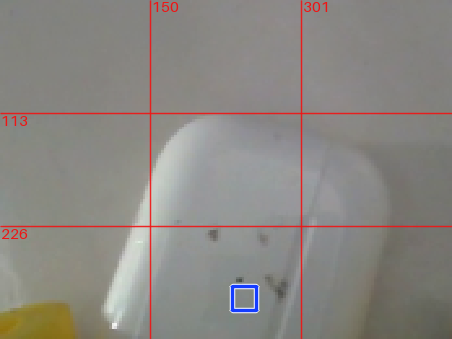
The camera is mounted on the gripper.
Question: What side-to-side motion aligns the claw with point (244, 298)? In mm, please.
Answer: My estimate is 3 mm to the left.

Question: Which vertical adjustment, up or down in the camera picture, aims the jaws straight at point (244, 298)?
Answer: Up, toward point (244, 298).

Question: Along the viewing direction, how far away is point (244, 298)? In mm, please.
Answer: It's roughly 84 mm from the lens.

